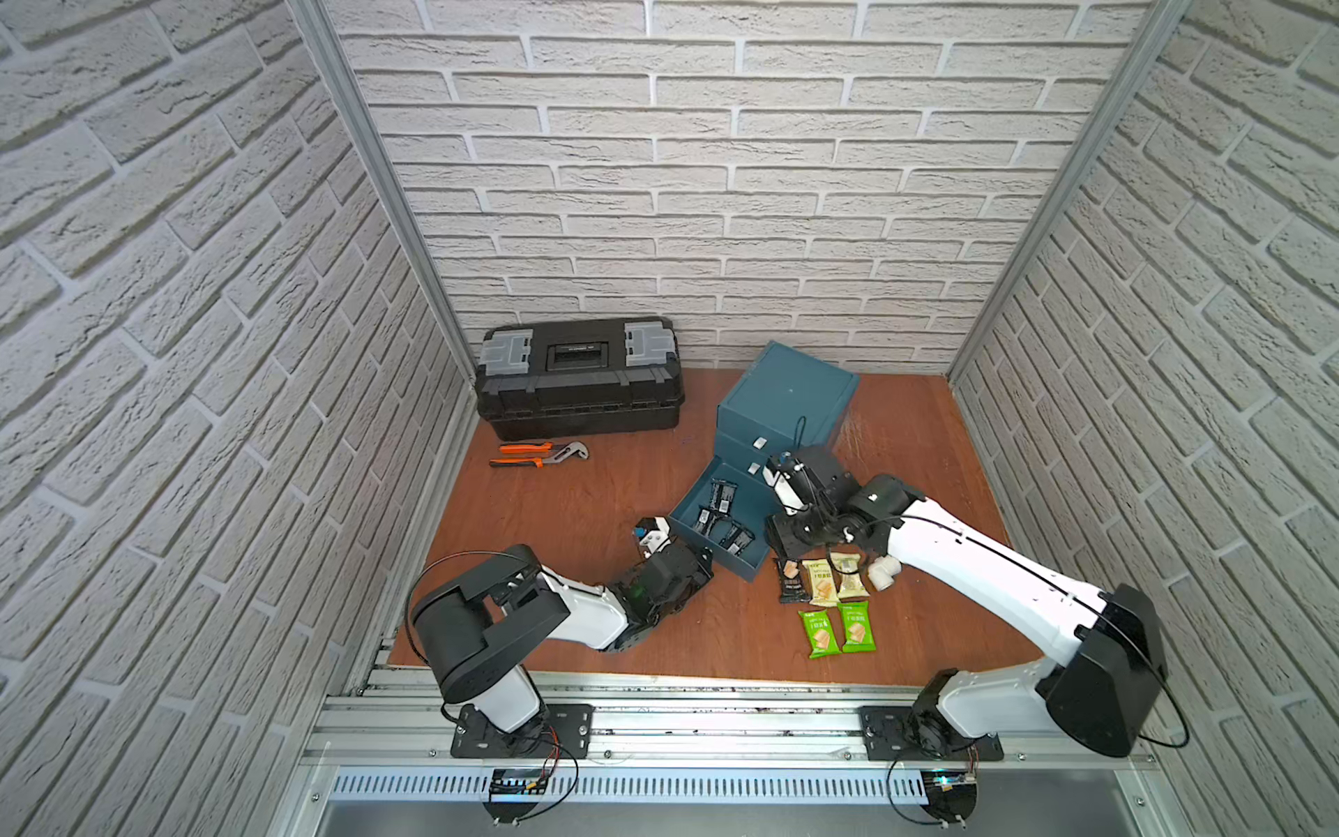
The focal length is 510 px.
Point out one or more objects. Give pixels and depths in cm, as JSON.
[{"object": "orange handled groove pliers", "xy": [547, 452], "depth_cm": 107.5}, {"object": "black plastic toolbox", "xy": [568, 378], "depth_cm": 98.7}]
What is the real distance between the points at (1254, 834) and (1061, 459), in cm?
52.7
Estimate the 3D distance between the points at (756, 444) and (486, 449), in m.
0.590
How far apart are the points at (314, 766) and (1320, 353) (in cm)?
135.0
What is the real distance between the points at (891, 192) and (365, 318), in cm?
95.8
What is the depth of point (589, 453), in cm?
107.4
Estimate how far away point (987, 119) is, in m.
0.833
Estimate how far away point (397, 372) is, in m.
0.960
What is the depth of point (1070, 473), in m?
0.889
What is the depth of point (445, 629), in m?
0.465
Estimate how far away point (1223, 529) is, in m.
0.634
